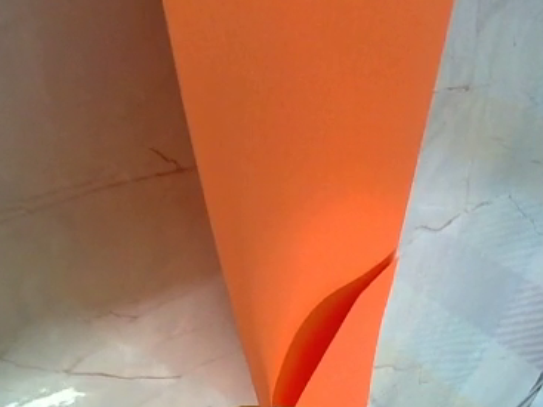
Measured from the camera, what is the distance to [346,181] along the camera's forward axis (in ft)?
0.418

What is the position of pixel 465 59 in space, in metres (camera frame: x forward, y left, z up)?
(0.150, -0.050, 0.037)

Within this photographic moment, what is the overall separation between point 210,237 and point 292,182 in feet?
0.063

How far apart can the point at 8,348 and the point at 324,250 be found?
0.228 ft

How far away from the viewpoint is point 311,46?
0.103 m

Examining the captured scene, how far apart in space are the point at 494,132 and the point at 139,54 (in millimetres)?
141

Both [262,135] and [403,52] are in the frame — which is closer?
[262,135]

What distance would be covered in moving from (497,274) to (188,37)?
23.5 centimetres

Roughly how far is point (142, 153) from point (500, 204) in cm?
17.8

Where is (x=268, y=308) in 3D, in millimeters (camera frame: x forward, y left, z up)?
(123, 1, -22)

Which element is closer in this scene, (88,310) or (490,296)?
(88,310)

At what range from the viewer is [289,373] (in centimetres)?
13.6

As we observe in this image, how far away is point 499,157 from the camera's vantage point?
0.203 m

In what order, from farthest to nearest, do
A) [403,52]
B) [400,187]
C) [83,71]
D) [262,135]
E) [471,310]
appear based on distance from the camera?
[471,310] > [400,187] > [403,52] > [262,135] > [83,71]

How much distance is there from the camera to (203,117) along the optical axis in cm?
9.3

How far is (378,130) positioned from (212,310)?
0.053 meters

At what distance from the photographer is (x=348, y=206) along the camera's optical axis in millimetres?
131

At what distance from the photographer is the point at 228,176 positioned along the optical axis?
0.102m

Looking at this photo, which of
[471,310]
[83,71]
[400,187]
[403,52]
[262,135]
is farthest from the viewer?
[471,310]

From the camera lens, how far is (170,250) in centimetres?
10.3

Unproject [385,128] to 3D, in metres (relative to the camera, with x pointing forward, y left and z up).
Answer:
(0.131, -0.026, 0.017)

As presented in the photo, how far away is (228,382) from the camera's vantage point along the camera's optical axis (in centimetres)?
13.9

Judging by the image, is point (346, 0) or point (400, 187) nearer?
point (346, 0)
